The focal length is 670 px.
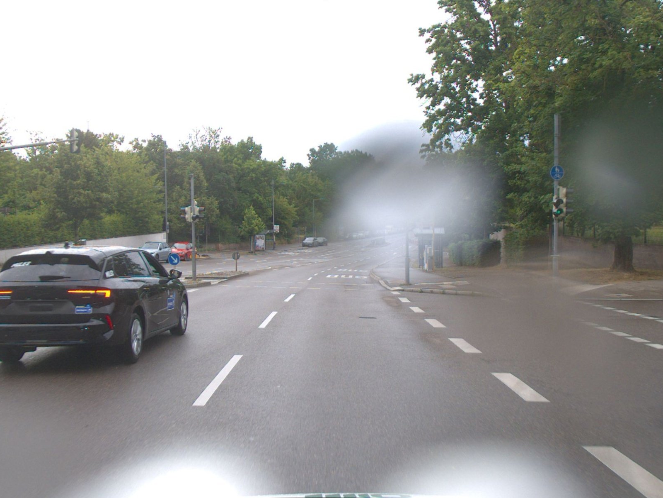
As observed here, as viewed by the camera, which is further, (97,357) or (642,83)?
(642,83)

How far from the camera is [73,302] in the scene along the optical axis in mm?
6820

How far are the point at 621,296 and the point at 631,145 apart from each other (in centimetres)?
520

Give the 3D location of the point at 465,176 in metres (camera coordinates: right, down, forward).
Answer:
(7.52, -3.82, 37.49)

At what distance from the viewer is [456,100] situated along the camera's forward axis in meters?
38.3

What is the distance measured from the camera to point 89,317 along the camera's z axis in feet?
22.7

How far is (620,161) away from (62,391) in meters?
20.6

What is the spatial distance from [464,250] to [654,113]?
3240cm

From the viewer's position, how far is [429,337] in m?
11.4

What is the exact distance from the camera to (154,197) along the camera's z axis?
65.3 m

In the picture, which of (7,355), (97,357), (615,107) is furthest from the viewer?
(615,107)

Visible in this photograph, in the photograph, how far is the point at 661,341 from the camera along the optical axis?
11349 millimetres

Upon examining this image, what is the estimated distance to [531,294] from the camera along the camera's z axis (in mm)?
20570

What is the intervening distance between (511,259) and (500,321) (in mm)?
22920

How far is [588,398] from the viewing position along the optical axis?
22.8 ft

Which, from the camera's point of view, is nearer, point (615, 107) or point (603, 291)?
point (603, 291)

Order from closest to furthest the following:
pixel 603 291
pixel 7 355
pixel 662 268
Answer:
pixel 7 355 → pixel 603 291 → pixel 662 268

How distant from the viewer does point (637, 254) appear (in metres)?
28.7

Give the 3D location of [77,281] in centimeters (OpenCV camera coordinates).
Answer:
(-269, 32, 706)

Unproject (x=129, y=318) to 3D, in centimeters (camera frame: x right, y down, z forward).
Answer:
(-214, 70, 705)

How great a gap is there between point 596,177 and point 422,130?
561 inches

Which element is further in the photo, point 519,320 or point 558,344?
point 519,320

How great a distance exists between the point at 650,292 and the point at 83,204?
106 feet
